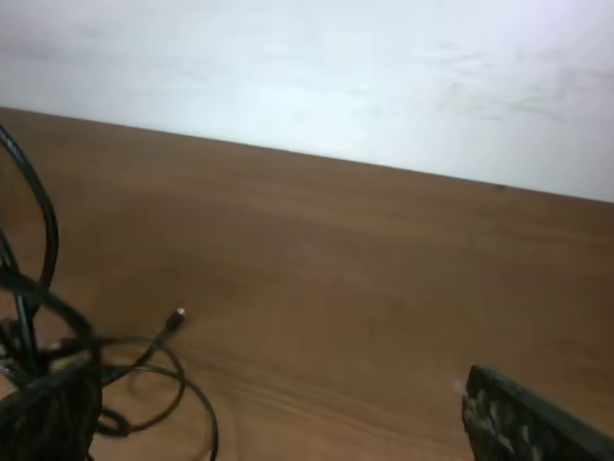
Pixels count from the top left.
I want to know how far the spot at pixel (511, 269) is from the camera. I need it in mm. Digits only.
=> 564
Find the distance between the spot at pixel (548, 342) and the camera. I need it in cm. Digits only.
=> 49.6
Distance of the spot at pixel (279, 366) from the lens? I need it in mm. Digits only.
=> 466
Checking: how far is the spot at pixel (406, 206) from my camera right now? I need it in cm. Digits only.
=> 64.0
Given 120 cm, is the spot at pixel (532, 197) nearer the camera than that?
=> Yes.
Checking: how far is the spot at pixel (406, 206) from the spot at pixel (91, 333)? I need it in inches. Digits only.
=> 18.3
